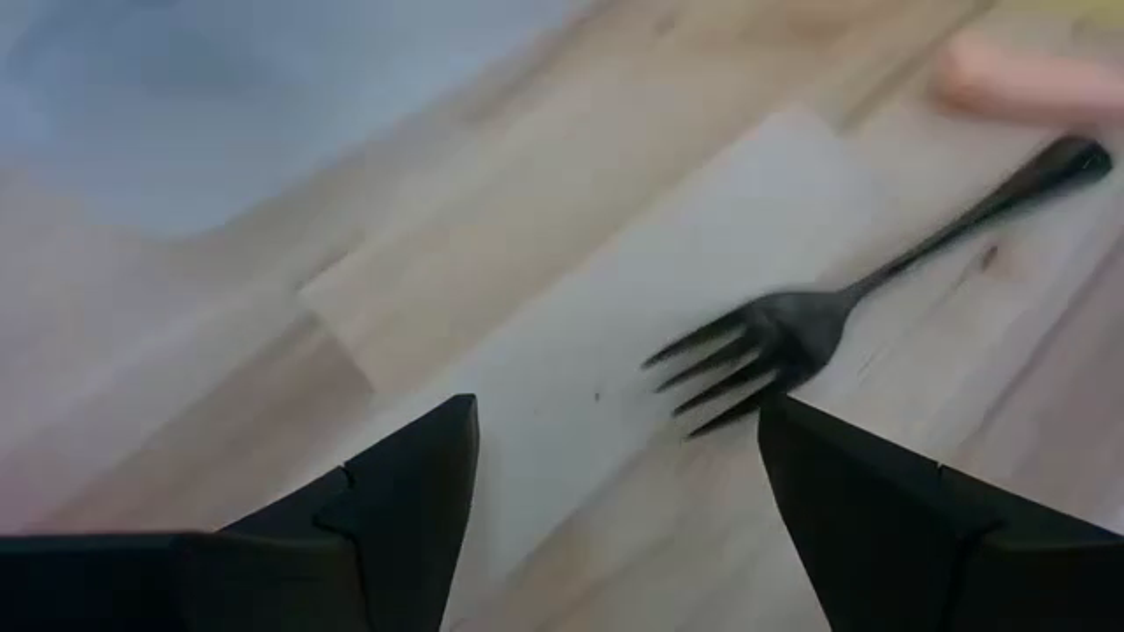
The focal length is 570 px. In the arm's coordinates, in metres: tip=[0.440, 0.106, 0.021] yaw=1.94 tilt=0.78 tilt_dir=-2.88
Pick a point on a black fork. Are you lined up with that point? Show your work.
Black fork: at (826, 301)
Going straight down, the gripper lands at: (603, 444)
Error right in the image ≈ 0.059 m
Error up in the image ≈ 0.037 m
Image right, in the arm's axes = (cos(yaw), sin(yaw)) = (cos(1.94), sin(1.94)) = (-0.361, 0.933)
Image up, in the arm's axes = (-sin(yaw), cos(yaw)) = (-0.933, -0.361)
Move = error right · image right + error up · image up = 0.059 · (-0.361, 0.933) + 0.037 · (-0.933, -0.361) = (-0.056, 0.042) m
Goal = tip + move = (0.440, 0.106) + (-0.056, 0.042) = (0.384, 0.148) m
Distance to move = √((-0.056)² + 0.042²) = 0.070 m
Lined up (within 0.02 m)? 0.070 ≥ 0.02, so no
